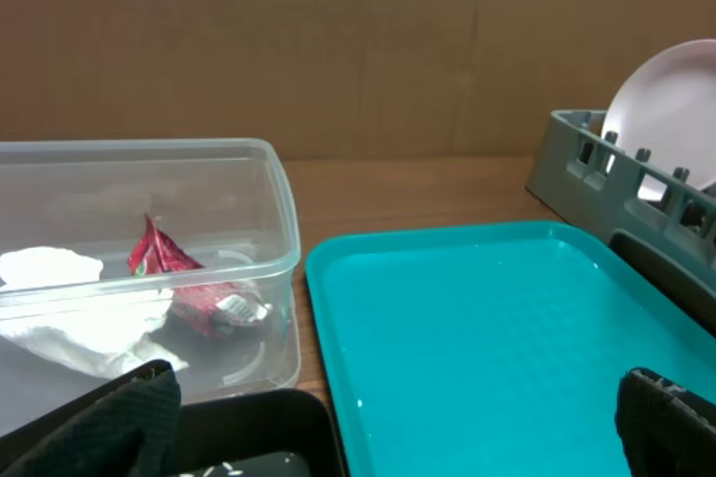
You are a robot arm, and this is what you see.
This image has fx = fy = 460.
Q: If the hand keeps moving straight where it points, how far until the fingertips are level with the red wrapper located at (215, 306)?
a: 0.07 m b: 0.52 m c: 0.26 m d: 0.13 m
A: d
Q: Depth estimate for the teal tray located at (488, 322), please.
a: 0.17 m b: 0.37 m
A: b
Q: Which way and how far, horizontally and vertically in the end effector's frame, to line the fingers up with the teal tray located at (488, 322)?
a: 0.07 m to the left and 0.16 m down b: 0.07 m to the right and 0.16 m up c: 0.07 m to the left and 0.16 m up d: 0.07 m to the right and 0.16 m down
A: d
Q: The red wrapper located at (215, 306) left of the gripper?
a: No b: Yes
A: b
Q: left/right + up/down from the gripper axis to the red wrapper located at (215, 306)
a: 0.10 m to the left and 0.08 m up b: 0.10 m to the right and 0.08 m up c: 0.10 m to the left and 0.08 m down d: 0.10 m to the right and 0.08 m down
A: c
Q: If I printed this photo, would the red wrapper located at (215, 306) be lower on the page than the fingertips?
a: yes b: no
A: b
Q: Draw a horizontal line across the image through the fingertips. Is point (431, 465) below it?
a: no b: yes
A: b
